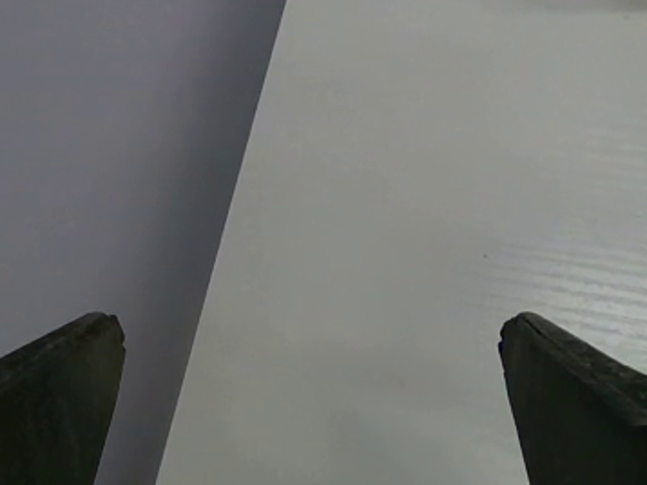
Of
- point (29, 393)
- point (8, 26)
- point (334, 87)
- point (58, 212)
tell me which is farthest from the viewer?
point (334, 87)

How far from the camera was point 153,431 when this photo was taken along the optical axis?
0.34 metres

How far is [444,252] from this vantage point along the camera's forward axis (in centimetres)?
27.7

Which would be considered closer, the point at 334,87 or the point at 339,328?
the point at 339,328

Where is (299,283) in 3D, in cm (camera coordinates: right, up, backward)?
(-1.0, -1.8, -30.6)

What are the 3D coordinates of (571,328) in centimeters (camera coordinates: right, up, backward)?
(8.8, -3.0, -24.8)

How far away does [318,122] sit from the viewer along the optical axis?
12.59 inches

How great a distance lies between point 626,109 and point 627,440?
197mm

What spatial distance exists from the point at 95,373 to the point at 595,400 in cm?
9.0

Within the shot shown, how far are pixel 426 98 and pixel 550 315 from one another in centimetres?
10.4

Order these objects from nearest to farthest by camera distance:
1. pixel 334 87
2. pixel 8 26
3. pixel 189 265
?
pixel 8 26, pixel 334 87, pixel 189 265

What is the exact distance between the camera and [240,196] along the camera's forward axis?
0.33 metres

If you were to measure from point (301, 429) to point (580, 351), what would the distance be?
0.626 feet

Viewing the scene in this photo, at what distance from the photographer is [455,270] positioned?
0.27 m

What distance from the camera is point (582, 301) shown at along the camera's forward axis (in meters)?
0.25

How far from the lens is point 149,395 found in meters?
0.33

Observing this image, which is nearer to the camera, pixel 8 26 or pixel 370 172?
pixel 8 26

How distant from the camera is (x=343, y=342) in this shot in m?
0.29

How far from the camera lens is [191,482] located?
1.018ft

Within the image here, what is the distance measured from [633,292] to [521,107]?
3.27 inches

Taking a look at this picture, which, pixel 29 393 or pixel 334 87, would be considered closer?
pixel 29 393

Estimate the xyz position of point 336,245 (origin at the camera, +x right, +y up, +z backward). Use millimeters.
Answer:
(6, -1, -301)

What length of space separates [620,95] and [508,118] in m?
0.04
